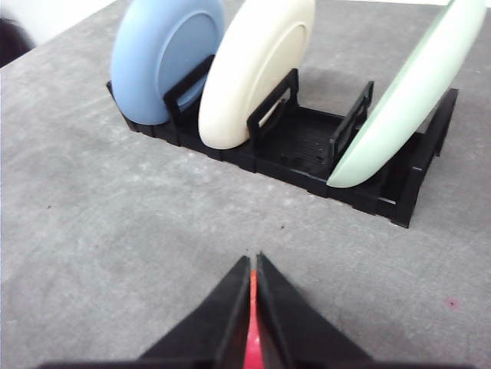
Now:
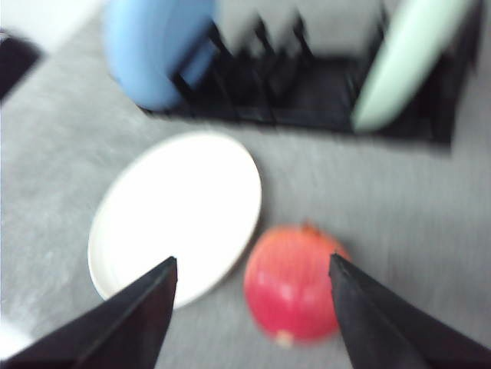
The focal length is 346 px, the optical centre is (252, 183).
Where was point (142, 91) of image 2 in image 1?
[133, 105]
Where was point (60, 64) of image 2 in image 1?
[48, 56]
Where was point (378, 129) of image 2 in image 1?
[348, 187]
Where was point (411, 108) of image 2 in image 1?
[380, 175]
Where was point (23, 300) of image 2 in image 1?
out of view
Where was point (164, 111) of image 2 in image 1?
[148, 127]
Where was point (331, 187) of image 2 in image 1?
[297, 232]
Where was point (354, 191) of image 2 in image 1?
[318, 241]
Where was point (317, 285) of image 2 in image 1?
hidden
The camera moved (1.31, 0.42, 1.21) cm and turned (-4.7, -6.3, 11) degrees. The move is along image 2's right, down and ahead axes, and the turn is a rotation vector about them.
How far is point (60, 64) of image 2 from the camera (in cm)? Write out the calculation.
Same point in image 1: (48, 56)
Lens distortion: small
With the camera's turn undone = (48, 56) rotated by (4.7, 6.3, -11) degrees = (69, 69)
Parallax in x = 69 − 60 = 9 px, too small to triangulate
Depth by eye ≈ 75.1 cm
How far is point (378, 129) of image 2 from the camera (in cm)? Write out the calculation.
Same point in image 1: (348, 187)
Lens distortion: small
With the camera's turn undone = (348, 187) rotated by (4.7, 6.3, -11) degrees = (387, 135)
Parallax in x = 387 − 378 = 9 px, too small to triangulate
Depth by eye ≈ 31.5 cm
